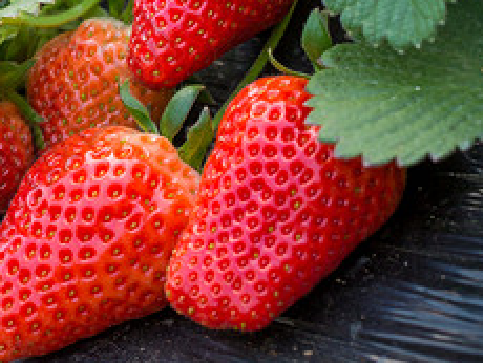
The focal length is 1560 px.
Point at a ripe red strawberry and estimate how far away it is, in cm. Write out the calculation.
Location: (274, 212)
Endpoints: (206, 326), (305, 80)
Size in the image = sqrt((305 - 206)^2 + (326 - 80)^2) = 265 px
Physical size: about 4.8 cm
Depth = focal length * physical size / size in the image = 1560 * 4.8 / 265 = 28.3 cm
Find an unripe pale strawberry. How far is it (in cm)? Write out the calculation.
Location: (87, 80)
Endpoints: (30, 101), (129, 68)
Size in the image = sqrt((129 - 30)^2 + (101 - 68)^2) = 104 px
Physical size: about 2.2 cm
Depth = focal length * physical size / size in the image = 1560 * 2.2 / 104 = 33.0 cm
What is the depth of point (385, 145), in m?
0.268
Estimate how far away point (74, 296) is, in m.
0.298
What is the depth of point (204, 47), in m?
0.307
